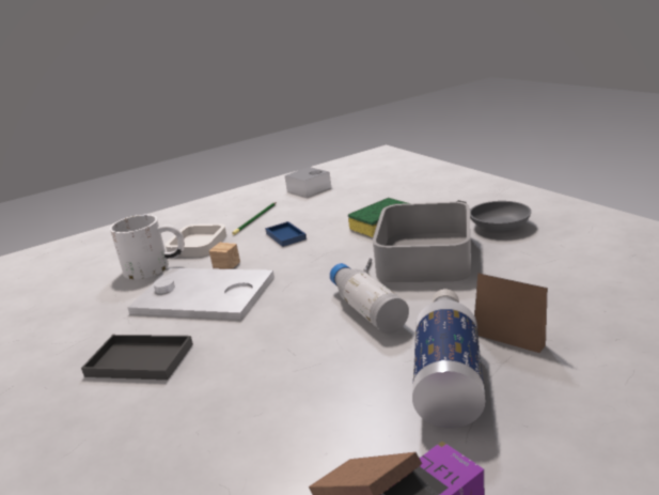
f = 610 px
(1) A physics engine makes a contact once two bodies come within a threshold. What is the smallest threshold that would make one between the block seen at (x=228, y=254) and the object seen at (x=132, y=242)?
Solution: 1.9 in.
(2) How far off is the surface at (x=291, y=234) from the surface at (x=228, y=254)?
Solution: 5.3 in.
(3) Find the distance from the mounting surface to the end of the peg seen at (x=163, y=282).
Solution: 0.4 in.
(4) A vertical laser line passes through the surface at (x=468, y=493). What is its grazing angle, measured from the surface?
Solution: 0 degrees.
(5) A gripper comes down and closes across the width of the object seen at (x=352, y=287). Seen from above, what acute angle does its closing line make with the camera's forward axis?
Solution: 64 degrees.
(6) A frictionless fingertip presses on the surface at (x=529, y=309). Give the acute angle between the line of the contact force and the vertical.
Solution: 77 degrees.
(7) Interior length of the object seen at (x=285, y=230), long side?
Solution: 2.6 in.
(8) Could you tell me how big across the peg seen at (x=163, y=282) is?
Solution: 1.1 in.
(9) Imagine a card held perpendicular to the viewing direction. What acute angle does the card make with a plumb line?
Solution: 24 degrees.
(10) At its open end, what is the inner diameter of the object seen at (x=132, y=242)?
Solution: 2.6 in.
